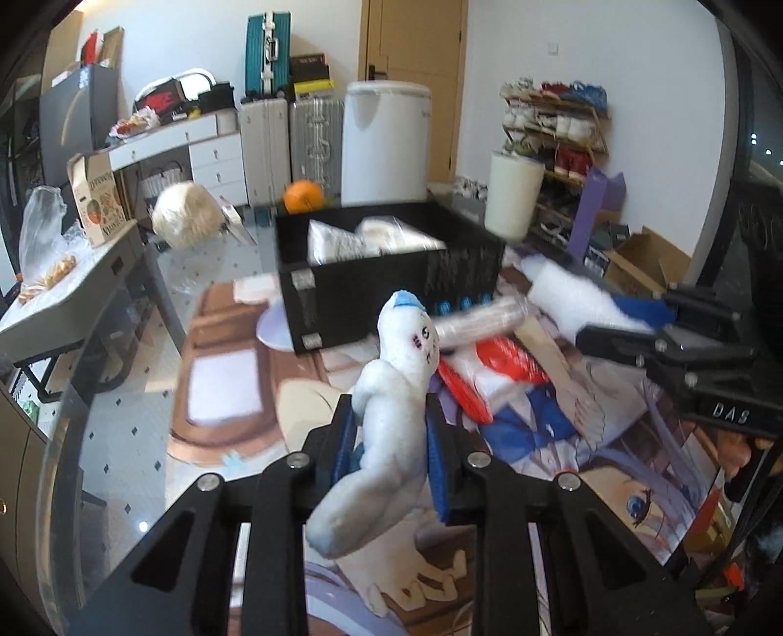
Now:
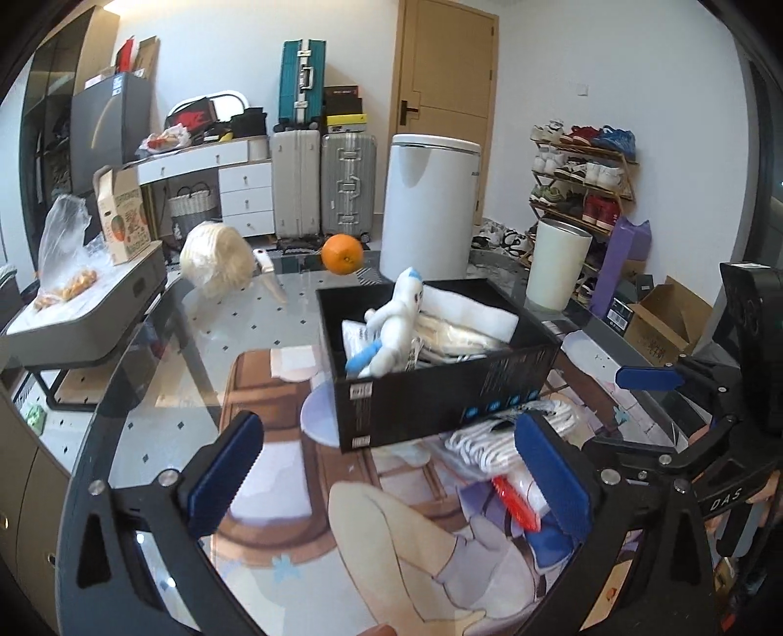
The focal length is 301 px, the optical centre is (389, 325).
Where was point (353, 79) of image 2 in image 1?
[319, 48]
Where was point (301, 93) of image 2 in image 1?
[267, 65]
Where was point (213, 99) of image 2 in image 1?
[180, 79]
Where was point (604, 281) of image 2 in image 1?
[578, 230]
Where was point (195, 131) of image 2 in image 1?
[163, 112]
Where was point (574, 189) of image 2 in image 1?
[545, 143]
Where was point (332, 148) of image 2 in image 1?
[300, 115]
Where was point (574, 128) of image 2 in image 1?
[544, 85]
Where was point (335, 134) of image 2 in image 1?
[303, 101]
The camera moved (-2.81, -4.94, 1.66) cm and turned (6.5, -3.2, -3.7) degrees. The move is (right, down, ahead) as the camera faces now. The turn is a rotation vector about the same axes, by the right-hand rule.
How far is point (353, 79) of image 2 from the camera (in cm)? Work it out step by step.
Match in image 1: (319, 48)
Lens distortion: too large to triangulate
Depth ≈ 166.0 cm
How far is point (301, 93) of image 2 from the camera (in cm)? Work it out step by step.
Match in image 1: (267, 65)
Lens distortion: too large to triangulate
Depth ≈ 134.2 cm
